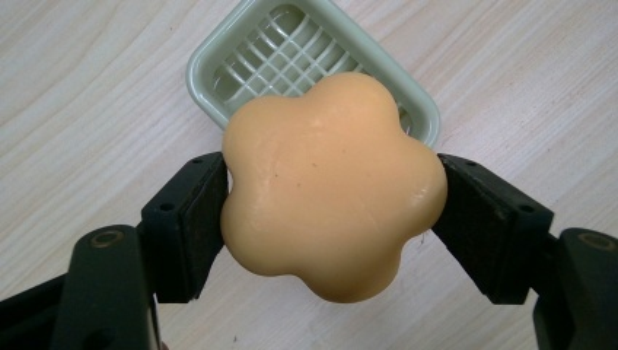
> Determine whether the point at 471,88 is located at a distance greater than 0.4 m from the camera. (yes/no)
no
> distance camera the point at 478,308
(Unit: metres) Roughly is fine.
about 0.20 m
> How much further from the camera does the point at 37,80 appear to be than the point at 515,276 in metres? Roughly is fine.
about 0.12 m
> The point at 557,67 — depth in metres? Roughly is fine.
about 0.19 m
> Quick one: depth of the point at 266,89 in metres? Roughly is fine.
about 0.18 m
